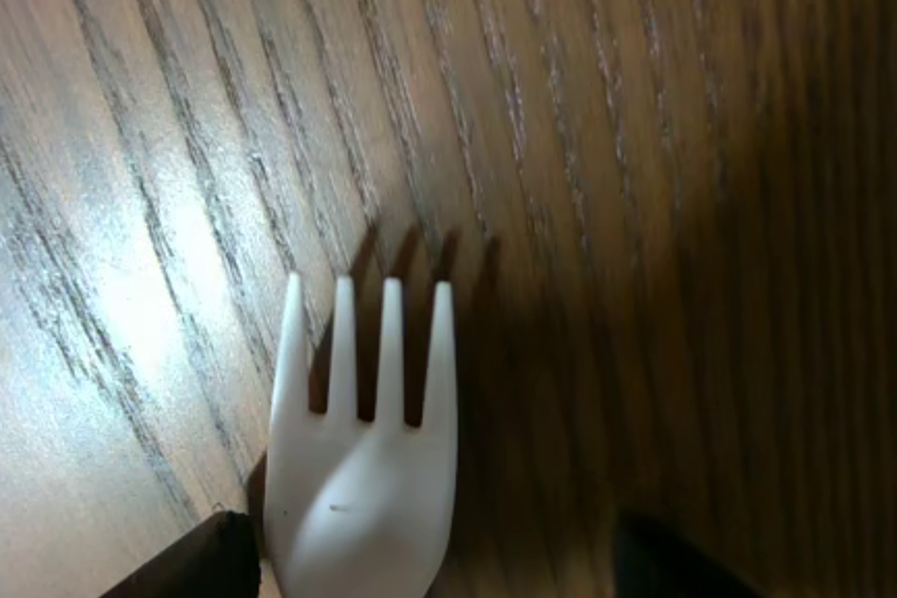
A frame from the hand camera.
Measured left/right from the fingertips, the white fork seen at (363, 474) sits 0.7 cm to the left.
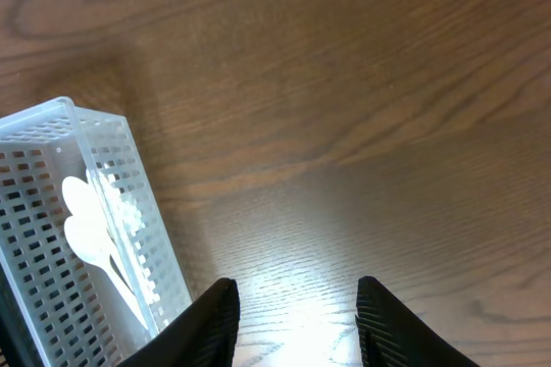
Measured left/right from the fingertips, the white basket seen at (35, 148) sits 27.9 cm to the left.
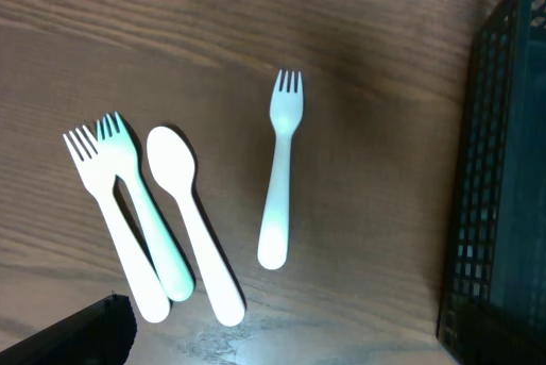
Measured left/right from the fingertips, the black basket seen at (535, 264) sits 19.3 cm to the right.
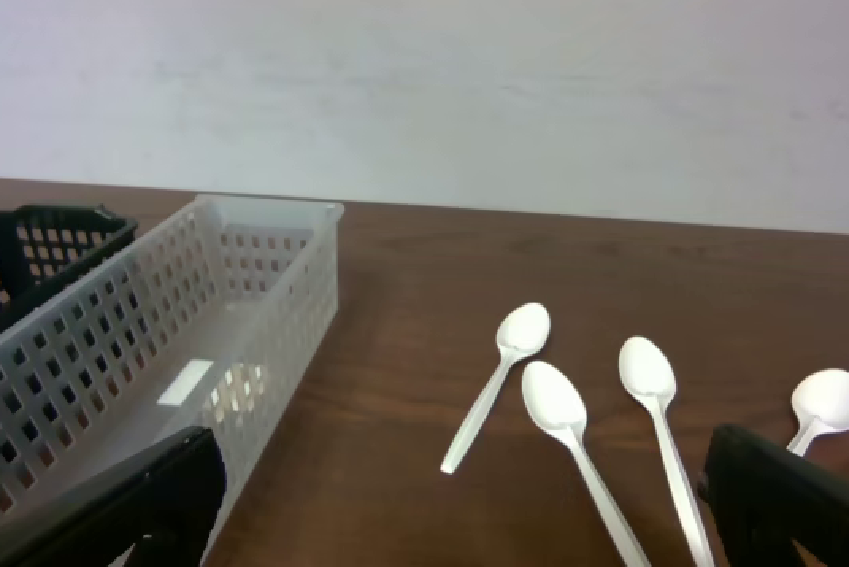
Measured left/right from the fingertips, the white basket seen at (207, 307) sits 20.0 cm to the left.
